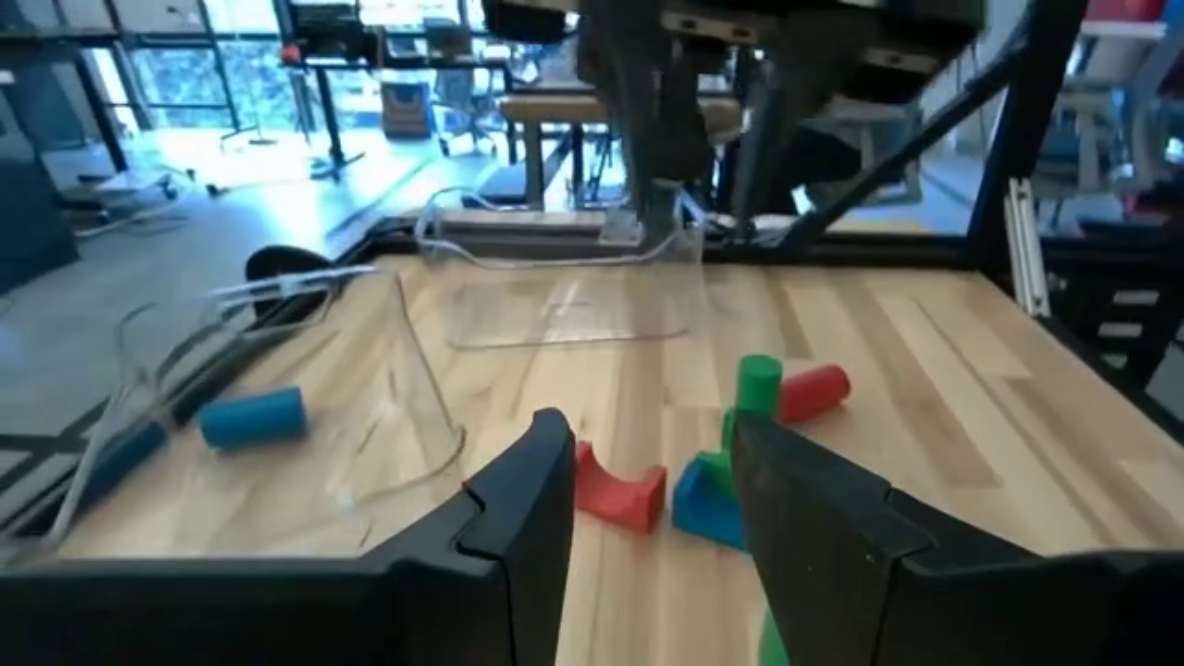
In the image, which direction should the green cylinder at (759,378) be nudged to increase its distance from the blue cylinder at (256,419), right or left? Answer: Right.
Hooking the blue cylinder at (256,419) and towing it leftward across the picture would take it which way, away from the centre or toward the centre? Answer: Away from the centre.
